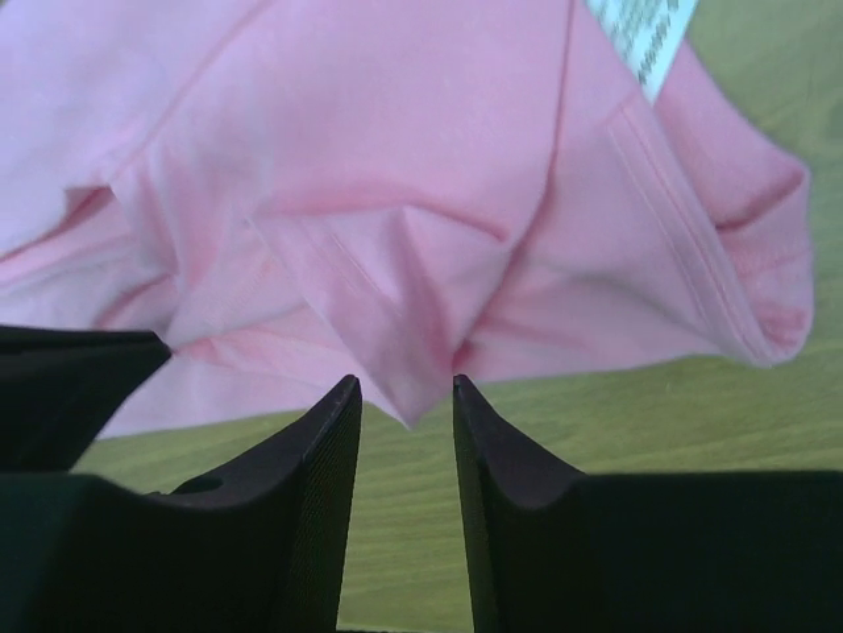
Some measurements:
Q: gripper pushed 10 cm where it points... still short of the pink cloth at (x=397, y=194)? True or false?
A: False
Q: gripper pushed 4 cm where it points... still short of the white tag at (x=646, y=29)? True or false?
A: True
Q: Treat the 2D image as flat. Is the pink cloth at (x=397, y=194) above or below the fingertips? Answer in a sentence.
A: In the 2D image, the pink cloth at (x=397, y=194) is above the fingertips.
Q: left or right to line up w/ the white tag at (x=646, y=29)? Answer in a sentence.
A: To reach the white tag at (x=646, y=29), the hand has to go right.
